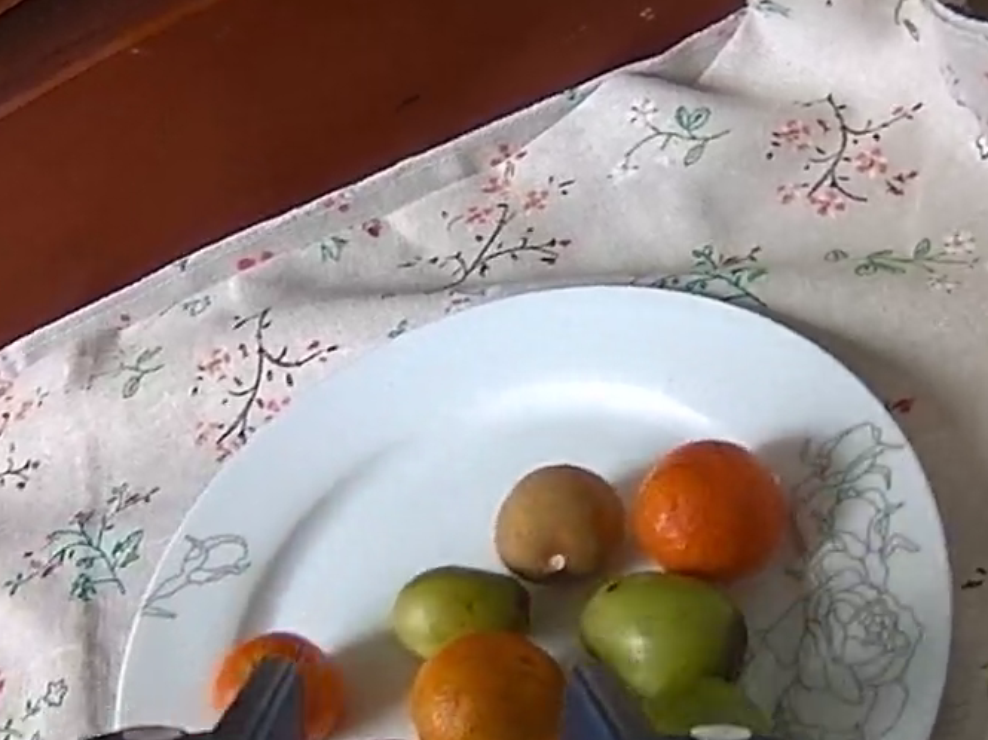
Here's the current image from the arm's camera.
| object width the brown fruit at (557,523) | 29 mm |
| the white plate at (384,476) → the brown fruit at (557,523) length | 71 mm |
| the green fruit at (450,604) range from camera | 243 mm |
| the white plate or the brown fruit at (557,523) nearer camera | the brown fruit |
